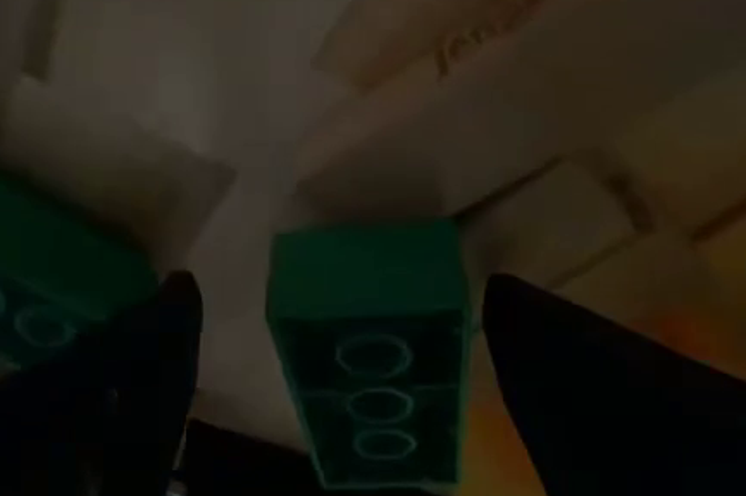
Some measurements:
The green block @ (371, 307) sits 18 mm from the gripper's fingertips.
